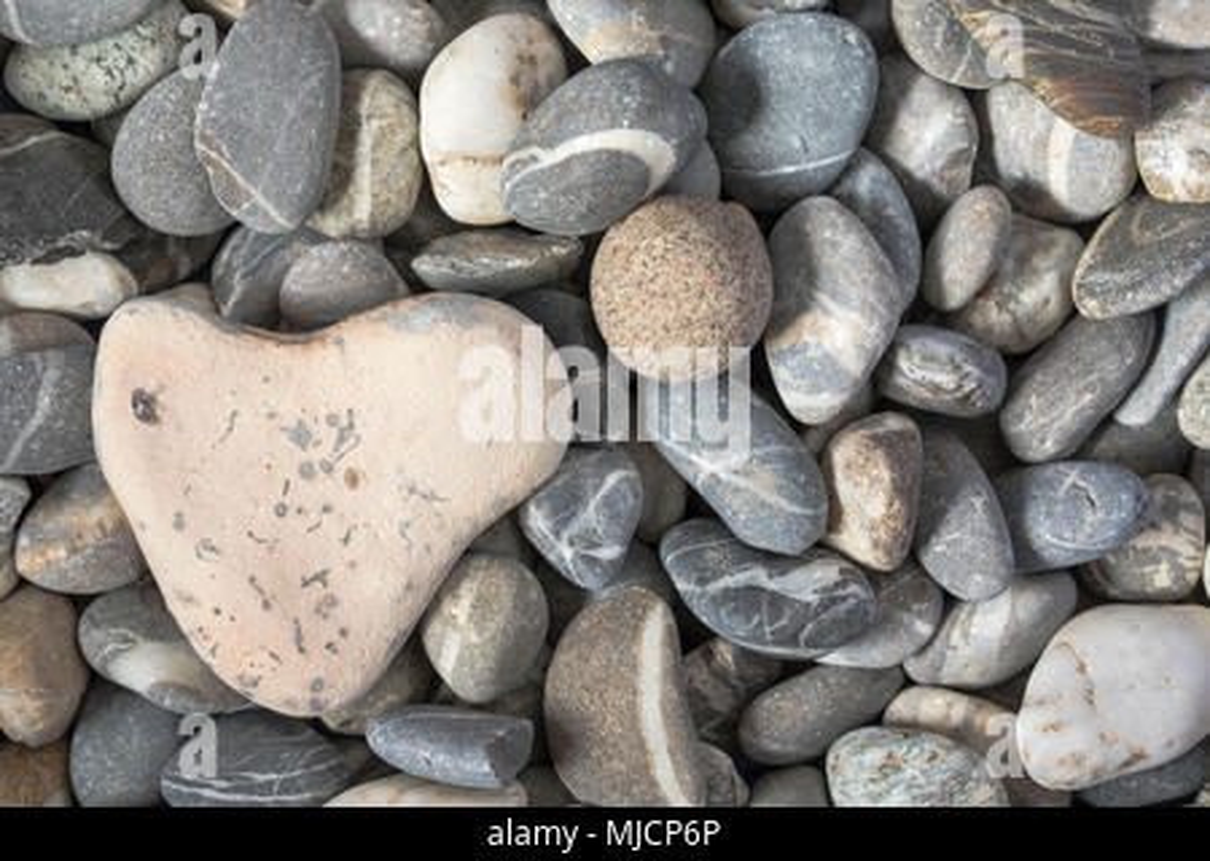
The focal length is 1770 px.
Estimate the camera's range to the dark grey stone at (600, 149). 0.358 meters
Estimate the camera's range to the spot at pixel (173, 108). 0.373 meters
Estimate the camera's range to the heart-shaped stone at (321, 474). 0.369 meters
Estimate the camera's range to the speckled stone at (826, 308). 0.377 meters
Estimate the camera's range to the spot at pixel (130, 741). 0.384 meters
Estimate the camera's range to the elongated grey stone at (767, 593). 0.377 meters
